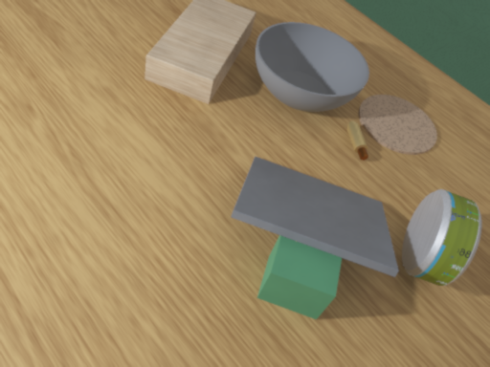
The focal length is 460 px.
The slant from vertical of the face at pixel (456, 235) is 56°.
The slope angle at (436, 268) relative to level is 81°.
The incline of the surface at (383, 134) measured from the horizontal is 0°.
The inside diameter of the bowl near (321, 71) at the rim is 0.134 metres.
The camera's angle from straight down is 41°.
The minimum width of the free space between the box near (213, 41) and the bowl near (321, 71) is 0.026 metres.
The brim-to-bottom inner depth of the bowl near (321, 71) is 0.051 metres.
